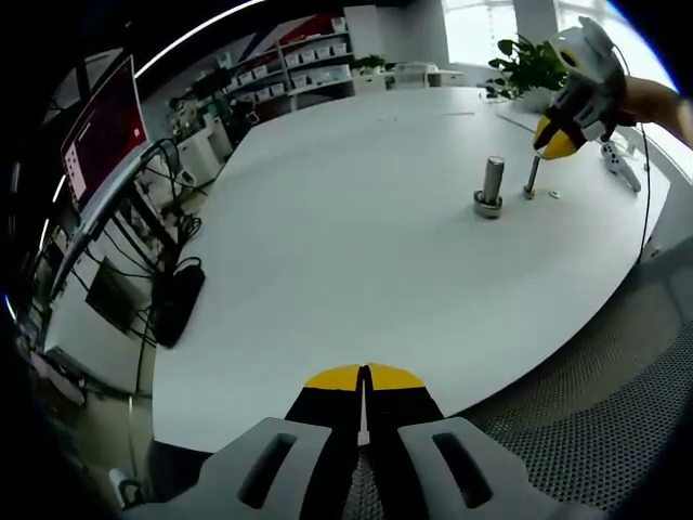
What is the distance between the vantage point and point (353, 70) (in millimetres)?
2363

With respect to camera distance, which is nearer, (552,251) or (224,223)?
(552,251)

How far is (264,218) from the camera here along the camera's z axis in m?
0.304

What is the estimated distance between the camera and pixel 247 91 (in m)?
3.381

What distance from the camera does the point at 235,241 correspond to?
28.6 cm

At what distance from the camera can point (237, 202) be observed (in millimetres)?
362

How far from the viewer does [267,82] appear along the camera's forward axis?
3.385 m

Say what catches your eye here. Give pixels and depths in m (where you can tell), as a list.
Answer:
- thin stud (532, 176): 0.213 m
- white tabletop (357, 238): 0.240 m
- thicker post (492, 184): 0.202 m
- small washer (554, 196)

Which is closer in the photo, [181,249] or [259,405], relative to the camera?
[259,405]

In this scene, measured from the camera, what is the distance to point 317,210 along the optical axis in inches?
11.33

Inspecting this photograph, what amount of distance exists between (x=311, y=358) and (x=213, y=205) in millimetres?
387

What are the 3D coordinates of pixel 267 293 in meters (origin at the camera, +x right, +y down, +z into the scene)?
(-0.091, 0.030, 0.217)

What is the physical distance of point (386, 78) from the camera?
2201 millimetres

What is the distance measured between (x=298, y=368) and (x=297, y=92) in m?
3.144

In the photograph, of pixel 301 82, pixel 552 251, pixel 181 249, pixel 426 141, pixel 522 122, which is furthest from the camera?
pixel 301 82

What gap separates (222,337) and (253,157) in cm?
50.4

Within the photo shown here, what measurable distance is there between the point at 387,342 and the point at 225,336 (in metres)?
0.156

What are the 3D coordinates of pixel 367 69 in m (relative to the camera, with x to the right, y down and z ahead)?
(0.131, -2.685, 2.335)
